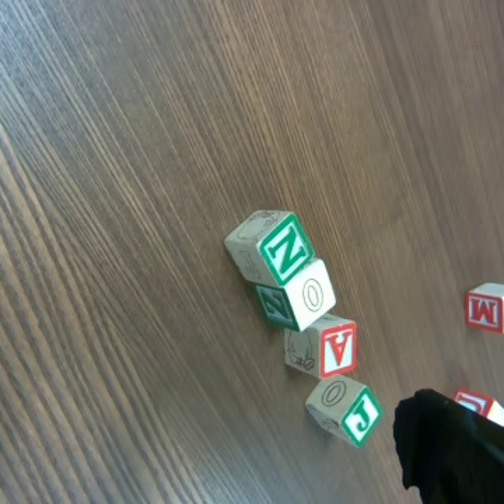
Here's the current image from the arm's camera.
Q1. What's the distance to the green-faced cube located at column 296, row 301 from the camera position?
1) 17.3 in 2) 9.5 in
A1. 2)

Q2. Left of the end effector or right of it, where's the red-faced cube located at column 321, row 347?
1) right 2) left
A2. 1)

Q3. Would a move to the left bring the gripper in line with the green-faced cube located at column 296, row 301?
1) Yes 2) No
A3. 2)

